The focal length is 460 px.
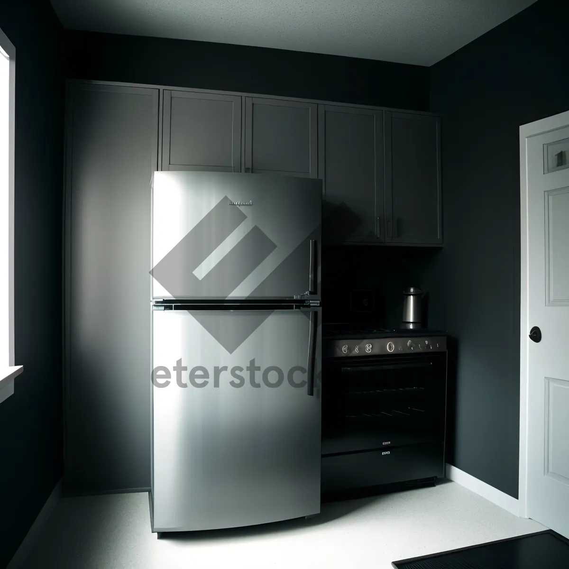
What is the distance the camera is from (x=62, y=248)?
102 inches

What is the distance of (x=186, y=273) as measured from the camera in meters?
2.18

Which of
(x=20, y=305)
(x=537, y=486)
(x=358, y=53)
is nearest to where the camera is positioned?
(x=20, y=305)

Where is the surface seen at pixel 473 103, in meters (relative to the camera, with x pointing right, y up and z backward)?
(1.18, 1.13, -2.86)

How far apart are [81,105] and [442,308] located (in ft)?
8.37

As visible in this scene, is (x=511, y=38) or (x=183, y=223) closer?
(x=183, y=223)

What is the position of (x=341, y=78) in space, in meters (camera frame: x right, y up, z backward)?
(0.39, 1.42, -3.18)

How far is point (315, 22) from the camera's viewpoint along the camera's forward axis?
273 centimetres

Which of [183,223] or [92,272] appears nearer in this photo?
[183,223]

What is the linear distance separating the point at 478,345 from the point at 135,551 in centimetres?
217

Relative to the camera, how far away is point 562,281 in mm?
2299

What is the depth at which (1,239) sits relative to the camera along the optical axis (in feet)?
5.96

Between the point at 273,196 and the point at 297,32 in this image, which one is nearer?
the point at 273,196

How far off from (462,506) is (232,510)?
4.38ft

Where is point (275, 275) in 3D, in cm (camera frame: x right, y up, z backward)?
(-4, 5, -226)

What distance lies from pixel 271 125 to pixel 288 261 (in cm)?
96

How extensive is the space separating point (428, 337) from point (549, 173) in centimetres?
112

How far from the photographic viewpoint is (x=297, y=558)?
2.09 meters

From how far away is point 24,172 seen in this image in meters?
2.02

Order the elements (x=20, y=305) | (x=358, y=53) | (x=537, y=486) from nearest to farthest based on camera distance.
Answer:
(x=20, y=305) → (x=537, y=486) → (x=358, y=53)

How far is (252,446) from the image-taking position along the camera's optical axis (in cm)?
222

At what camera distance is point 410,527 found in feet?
7.73

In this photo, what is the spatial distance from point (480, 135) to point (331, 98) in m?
1.01
